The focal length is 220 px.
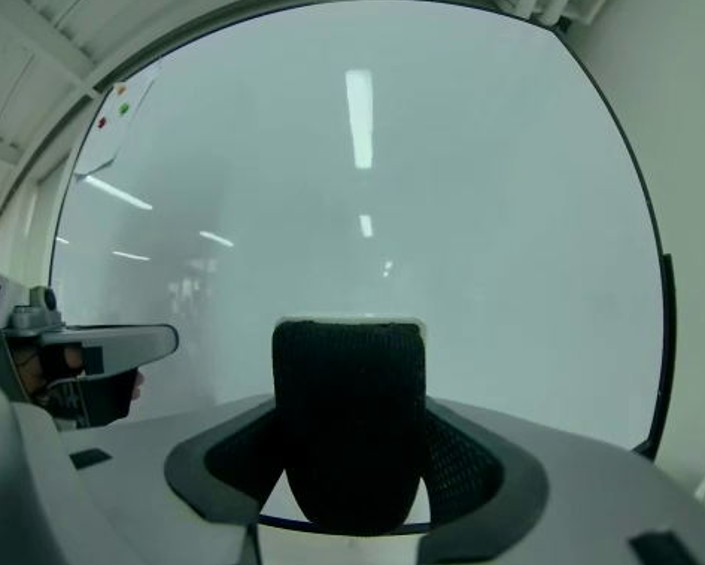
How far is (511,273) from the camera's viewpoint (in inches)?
8.02

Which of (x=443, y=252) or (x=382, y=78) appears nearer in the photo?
(x=443, y=252)

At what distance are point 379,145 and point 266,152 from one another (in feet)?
0.442

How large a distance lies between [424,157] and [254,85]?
278 mm

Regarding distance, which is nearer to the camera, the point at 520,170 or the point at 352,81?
the point at 520,170

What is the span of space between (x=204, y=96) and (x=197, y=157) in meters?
0.138

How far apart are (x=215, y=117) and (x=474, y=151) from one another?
358mm

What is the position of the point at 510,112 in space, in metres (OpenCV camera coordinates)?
(0.214, -0.232, 0.225)

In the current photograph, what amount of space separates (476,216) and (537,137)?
171 millimetres

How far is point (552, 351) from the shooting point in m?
0.191

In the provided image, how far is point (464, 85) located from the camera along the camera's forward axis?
0.234 meters

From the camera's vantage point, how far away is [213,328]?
22.1 cm

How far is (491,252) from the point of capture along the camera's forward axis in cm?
20.8

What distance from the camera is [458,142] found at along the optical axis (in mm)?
224

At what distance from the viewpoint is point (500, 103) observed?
0.227 metres

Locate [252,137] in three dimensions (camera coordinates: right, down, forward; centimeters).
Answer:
(-12.8, -18.4, 24.5)

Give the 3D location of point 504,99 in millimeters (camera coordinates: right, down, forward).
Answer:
(213, -260, 228)

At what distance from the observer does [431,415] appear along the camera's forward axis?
83 mm

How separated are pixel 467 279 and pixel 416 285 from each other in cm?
5.2

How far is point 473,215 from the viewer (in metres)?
0.213

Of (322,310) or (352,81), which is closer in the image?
(322,310)
